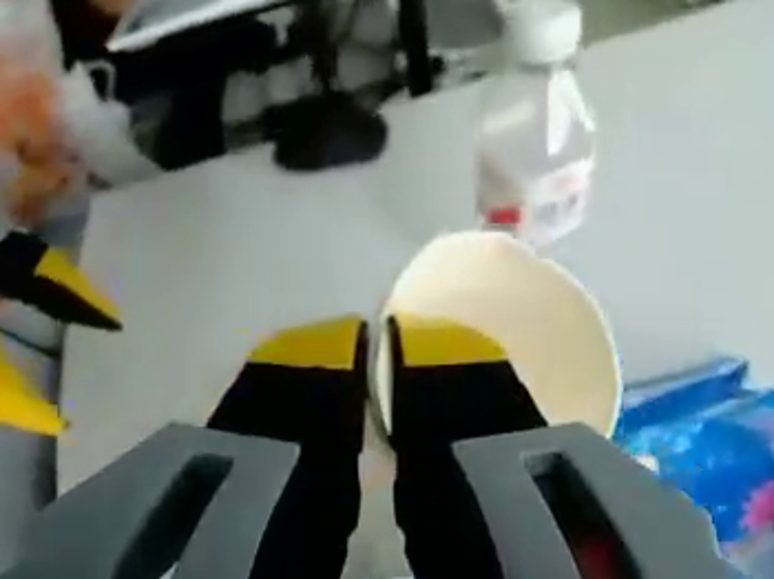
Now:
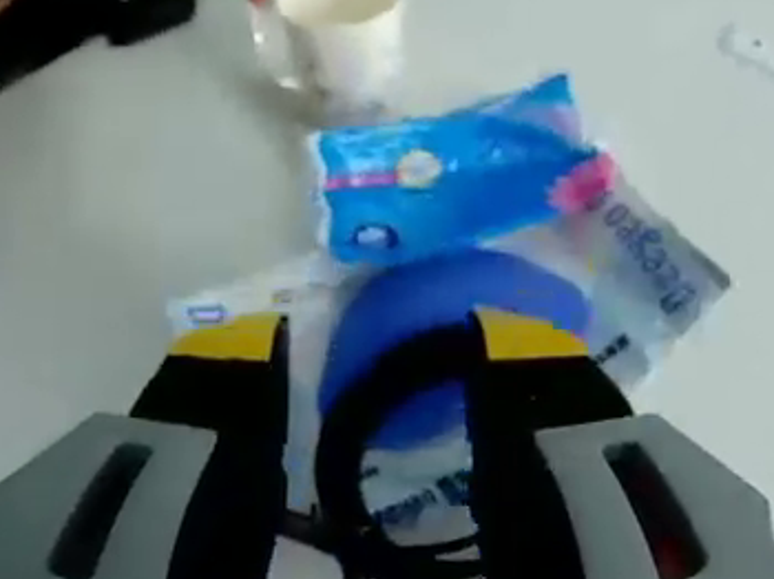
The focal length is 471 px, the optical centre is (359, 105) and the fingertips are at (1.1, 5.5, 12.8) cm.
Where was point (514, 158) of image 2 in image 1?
[724, 466]
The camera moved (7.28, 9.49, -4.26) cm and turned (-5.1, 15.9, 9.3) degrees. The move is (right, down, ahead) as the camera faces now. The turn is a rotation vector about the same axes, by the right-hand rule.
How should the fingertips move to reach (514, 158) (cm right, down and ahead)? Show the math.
Match in image 1: (724, 466)
Lens distortion: too large to triangulate
Depth by eye ~ 20.4 cm
Right of the camera ~ 7.0 cm
Down from the camera ~ 2.4 cm
Offset = (right, down, depth) - fingertips = (7.0, 2.4, 20.4) - (1.1, 5.5, 12.8) = (5.9, -3.1, 7.6) cm
If I closed now, would that point be between the fingertips? no
